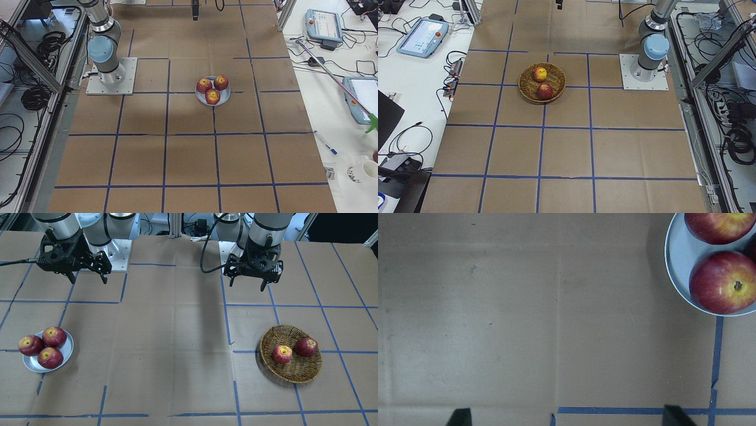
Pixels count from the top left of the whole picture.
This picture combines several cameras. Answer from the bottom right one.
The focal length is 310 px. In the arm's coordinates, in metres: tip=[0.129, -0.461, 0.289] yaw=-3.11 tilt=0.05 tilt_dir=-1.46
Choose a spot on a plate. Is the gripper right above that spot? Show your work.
Plate: at (675, 254)
Spot straight below the gripper: (552, 332)
Offset right in the picture ≈ 0.170 m
Offset up in the picture ≈ 0.106 m
Picture right, in the arm's axes = (cos(yaw), sin(yaw)) = (cos(-3.11), sin(-3.11)) = (-1.000, -0.032)
Picture up, in the arm's axes = (-sin(yaw), cos(yaw)) = (0.032, -1.000)
Move = offset right · picture right + offset up · picture up = 0.170 · (-1.000, -0.032) + 0.106 · (0.032, -1.000) = (-0.167, -0.111) m
Target = tip + move = (0.129, -0.461) + (-0.167, -0.111) = (-0.038, -0.572) m
Length of the move = √((-0.167)² + (-0.111)²) = 0.201 m
Lined up (within 0.02 m)? 0.201 ≥ 0.02, so no
